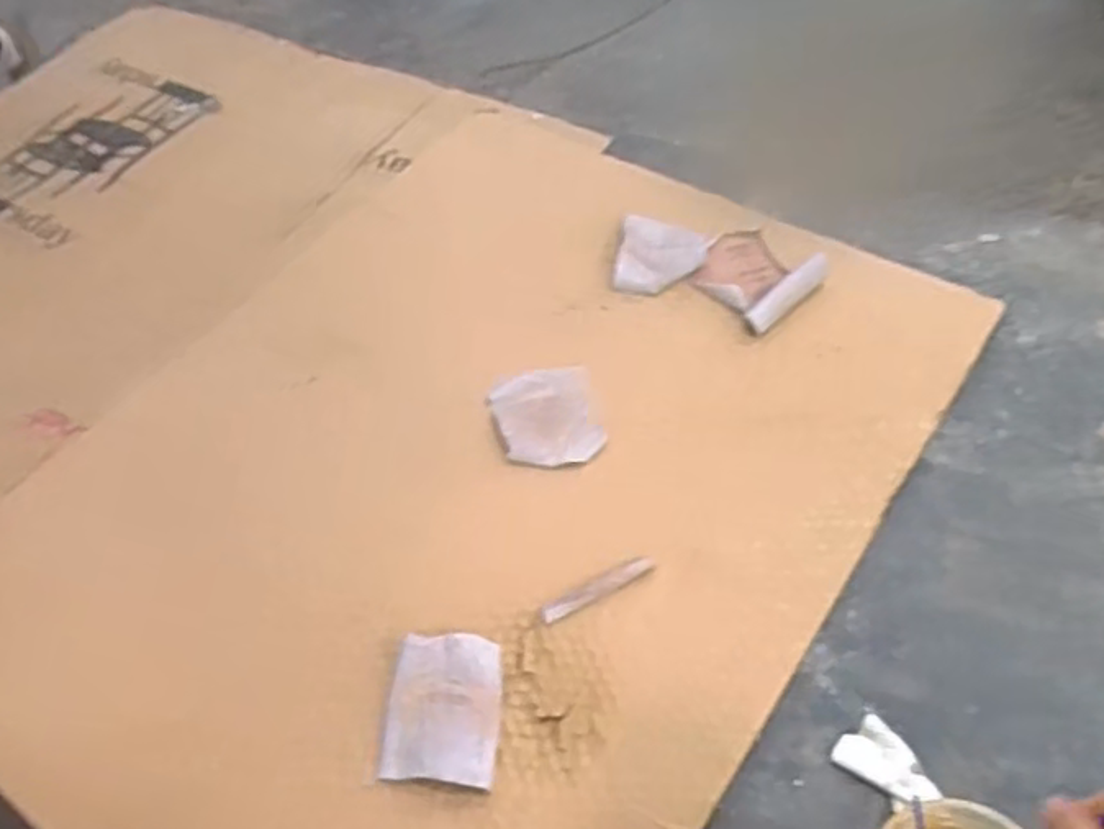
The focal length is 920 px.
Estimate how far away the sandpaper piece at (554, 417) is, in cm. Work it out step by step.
Opposite edges: (494, 426), (603, 426)
Physical size ≈ 11.3 cm
Size in pixels = 603 - 494 = 109 px
Distance = focal length * physical size / size in pixels = 920 * 11.3 / 109 = 95.4 cm
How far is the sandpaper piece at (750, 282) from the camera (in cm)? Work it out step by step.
Opposite edges: (717, 237), (800, 303)
Physical size ≈ 12.0 cm
Size in pixels = sqrt((800 - 717)^2 + (303 - 237)^2) = 106 px
Distance = focal length * physical size / size in pixels = 920 * 12.0 / 106 = 104.2 cm
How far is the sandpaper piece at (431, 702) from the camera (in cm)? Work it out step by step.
Opposite edges: (446, 633), (446, 783)
Physical size ≈ 12.5 cm
Size in pixels = 783 - 633 = 150 px
Distance = focal length * physical size / size in pixels = 920 * 12.5 / 150 = 76.7 cm
